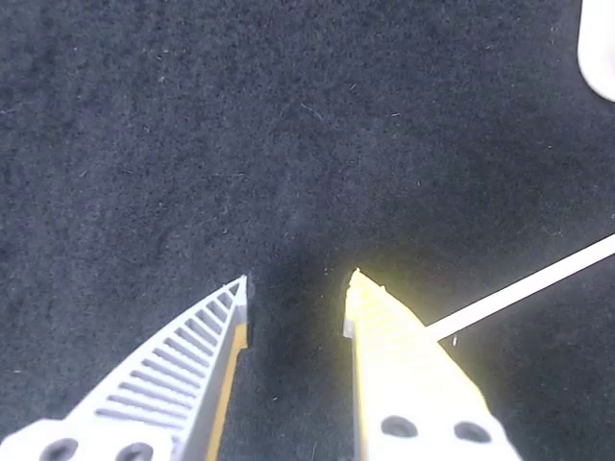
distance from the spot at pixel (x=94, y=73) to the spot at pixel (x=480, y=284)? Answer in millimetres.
154 millimetres
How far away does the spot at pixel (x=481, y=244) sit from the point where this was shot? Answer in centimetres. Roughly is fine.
16 centimetres
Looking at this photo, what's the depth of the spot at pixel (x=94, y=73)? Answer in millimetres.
150 millimetres
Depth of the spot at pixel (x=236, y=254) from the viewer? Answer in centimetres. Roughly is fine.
15 centimetres
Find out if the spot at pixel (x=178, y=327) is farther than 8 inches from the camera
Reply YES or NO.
NO
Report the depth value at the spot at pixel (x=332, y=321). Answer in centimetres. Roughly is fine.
15 centimetres
